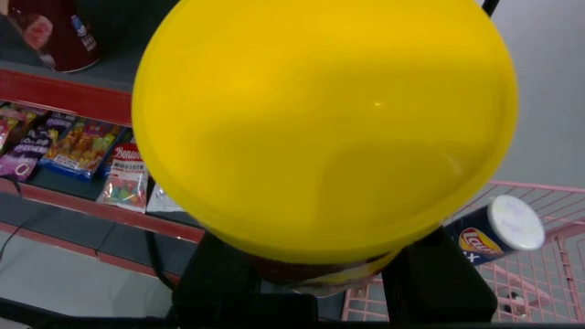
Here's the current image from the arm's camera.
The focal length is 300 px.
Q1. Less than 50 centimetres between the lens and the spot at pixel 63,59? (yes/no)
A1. yes

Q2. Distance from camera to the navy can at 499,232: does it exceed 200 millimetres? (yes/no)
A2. yes

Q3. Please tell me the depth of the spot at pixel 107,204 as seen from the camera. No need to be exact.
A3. 71 centimetres

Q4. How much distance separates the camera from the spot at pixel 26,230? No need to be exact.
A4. 112 centimetres

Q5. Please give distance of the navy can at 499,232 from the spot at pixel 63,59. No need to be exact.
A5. 52 centimetres

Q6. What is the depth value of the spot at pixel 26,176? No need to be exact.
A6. 75 centimetres

